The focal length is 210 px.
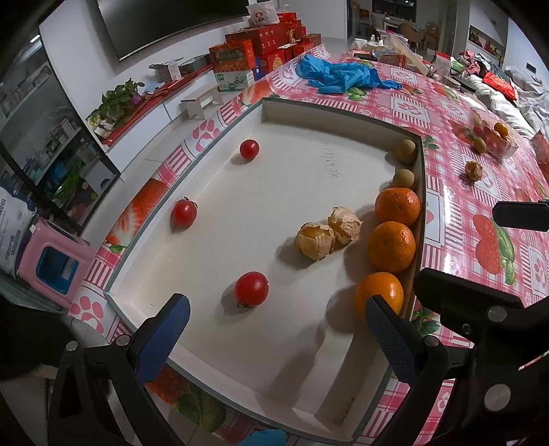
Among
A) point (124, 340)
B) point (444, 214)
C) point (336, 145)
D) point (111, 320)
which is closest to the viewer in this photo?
point (124, 340)

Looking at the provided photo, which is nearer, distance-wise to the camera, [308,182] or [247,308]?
[247,308]

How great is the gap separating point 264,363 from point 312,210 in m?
0.131

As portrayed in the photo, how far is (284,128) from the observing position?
0.249m

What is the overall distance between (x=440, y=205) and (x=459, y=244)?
0.048 m

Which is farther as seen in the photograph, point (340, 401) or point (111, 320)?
point (111, 320)

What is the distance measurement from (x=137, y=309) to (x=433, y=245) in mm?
277

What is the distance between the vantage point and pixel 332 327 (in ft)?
0.445

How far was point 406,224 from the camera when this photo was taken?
141 millimetres

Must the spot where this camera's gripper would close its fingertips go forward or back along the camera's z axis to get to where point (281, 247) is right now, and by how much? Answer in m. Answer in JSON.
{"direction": "forward", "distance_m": 0.039}

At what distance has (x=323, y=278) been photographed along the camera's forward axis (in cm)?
15.4

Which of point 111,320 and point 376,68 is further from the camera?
point 376,68

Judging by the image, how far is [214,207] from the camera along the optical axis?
0.197 metres

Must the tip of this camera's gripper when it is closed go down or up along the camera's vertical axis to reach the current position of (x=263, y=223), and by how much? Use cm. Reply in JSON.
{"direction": "up", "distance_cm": 4.4}

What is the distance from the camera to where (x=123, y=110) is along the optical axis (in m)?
0.985

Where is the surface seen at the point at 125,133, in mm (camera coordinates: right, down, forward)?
(-957, -643, 978)

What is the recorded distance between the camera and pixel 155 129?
1.194m

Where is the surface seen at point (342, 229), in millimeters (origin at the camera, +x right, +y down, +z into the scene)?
(47, -4, 146)

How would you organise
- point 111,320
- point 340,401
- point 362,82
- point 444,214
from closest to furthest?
1. point 340,401
2. point 111,320
3. point 444,214
4. point 362,82

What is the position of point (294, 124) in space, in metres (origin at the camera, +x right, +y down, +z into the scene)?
(0.024, -0.145, 0.251)

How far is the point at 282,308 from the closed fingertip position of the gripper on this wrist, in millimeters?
24

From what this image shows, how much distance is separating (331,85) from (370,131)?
0.612 ft

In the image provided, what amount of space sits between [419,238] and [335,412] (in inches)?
5.45

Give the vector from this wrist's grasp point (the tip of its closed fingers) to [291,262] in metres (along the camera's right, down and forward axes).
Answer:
(0.012, -0.013, 0.032)

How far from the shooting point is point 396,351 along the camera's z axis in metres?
0.068

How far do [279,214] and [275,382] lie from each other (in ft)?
0.443

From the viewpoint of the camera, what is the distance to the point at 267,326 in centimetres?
14.1
